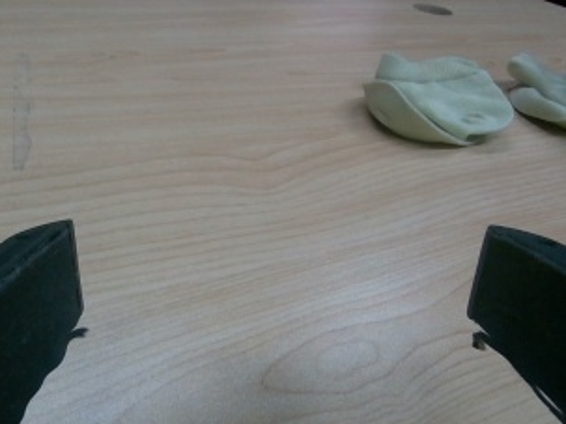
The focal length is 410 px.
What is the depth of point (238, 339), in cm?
14.2
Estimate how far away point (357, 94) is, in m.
0.303
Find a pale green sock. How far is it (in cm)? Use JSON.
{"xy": [436, 98], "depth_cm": 27.8}
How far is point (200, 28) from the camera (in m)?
0.389
